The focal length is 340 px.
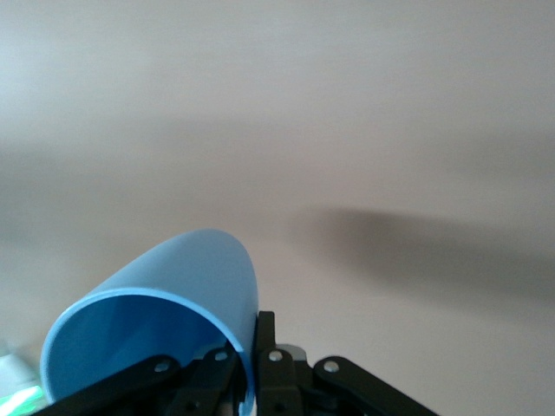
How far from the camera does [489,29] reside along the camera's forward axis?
0.22 metres

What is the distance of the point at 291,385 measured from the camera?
9.8cm

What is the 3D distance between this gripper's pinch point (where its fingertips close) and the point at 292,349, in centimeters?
3.5

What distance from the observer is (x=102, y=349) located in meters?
0.15

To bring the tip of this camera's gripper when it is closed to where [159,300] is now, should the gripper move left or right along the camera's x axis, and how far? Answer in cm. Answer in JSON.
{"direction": "left", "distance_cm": 5.8}

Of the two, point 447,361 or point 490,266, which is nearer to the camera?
point 490,266

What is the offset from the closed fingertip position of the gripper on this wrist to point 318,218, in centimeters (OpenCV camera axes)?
(4.8, -5.1, 16.2)

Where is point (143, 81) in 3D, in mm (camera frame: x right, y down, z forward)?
(-148, -140, 362)

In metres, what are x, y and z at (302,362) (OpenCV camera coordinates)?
(0.008, 0.056, 0.121)

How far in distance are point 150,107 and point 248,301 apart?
29.7cm

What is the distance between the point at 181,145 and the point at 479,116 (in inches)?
11.15

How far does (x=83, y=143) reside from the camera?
44.4 centimetres

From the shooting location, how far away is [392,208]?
291mm

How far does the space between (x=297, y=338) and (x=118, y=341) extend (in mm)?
263

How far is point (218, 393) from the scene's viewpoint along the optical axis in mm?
93

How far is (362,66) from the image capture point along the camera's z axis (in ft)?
0.86

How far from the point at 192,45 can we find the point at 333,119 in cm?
15.8

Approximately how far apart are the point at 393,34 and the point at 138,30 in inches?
10.05

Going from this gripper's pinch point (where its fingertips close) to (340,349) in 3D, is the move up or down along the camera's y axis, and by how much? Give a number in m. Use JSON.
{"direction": "down", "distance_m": 0.095}

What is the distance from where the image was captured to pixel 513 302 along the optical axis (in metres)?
0.27

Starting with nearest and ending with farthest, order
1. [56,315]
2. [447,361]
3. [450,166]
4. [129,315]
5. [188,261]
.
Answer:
1. [188,261]
2. [129,315]
3. [450,166]
4. [447,361]
5. [56,315]

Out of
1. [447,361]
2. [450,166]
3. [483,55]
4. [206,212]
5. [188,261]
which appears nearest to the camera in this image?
[188,261]

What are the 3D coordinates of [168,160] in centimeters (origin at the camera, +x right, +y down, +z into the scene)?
(-12.8, -5.6, 38.6)

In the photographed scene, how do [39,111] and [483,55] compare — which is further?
[39,111]

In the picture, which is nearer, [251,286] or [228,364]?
[228,364]

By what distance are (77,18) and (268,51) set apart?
0.25 metres

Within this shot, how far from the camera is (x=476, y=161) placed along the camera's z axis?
9.86 inches
